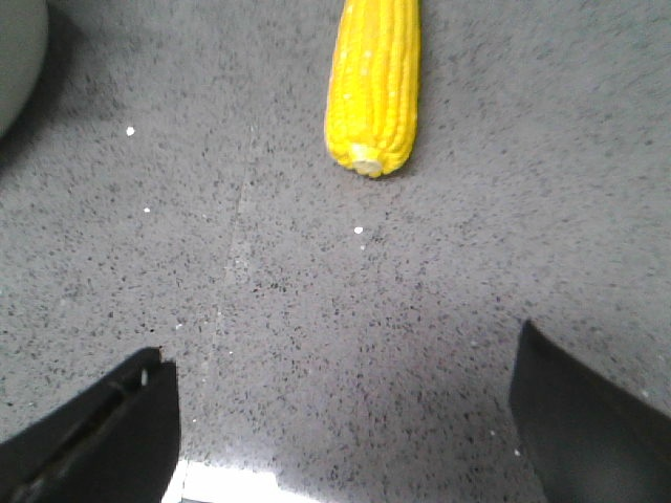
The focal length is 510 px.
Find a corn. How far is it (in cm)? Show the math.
Location: (373, 84)
Endpoints: (329, 84), (418, 90)
Span in pixels = sqrt((418 - 329)**2 + (90 - 84)**2) = 89 px
Actual span ~ 5.0 cm
Depth = focal length * actual span / span in pixels = 510 * 5.0 / 89 = 28.7 cm
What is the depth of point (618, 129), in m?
0.310
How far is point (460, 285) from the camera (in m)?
0.283
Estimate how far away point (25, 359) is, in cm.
28.4
